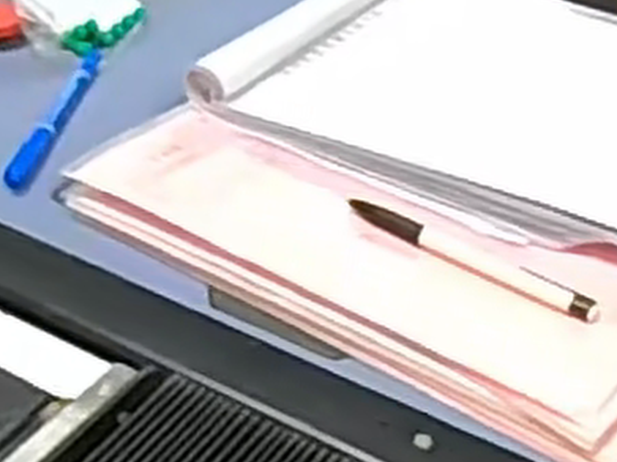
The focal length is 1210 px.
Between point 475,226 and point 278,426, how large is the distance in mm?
157

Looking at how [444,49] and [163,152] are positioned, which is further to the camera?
[444,49]

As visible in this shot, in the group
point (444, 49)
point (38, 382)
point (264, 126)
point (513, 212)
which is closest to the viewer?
point (38, 382)

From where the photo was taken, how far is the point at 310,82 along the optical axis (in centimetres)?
71.8

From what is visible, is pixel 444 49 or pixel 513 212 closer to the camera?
pixel 513 212

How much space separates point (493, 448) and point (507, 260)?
110mm

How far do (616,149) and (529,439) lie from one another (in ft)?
0.796

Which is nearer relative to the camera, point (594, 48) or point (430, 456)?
point (430, 456)

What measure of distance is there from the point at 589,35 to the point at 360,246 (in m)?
0.287

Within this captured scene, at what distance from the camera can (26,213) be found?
2.142ft

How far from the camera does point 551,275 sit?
1.857 feet

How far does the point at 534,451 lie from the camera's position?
0.494 metres

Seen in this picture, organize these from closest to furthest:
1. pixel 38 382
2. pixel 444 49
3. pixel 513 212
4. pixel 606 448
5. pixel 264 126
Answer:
1. pixel 606 448
2. pixel 38 382
3. pixel 513 212
4. pixel 264 126
5. pixel 444 49

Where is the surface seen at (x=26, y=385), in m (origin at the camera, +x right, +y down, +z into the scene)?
(-0.125, 0.069, 0.547)

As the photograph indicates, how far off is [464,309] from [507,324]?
2.2 cm

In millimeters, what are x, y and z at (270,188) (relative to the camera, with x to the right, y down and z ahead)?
(-19, -22, 627)

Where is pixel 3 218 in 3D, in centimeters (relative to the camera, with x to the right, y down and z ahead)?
(-15.9, -0.7, 64.9)

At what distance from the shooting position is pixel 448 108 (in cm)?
71.9

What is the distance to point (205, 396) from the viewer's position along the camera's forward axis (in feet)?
1.713

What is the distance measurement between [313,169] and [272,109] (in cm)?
6.8

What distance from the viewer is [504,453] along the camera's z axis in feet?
1.632

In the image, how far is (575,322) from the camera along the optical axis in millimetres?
546

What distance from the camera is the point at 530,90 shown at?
73.5 cm
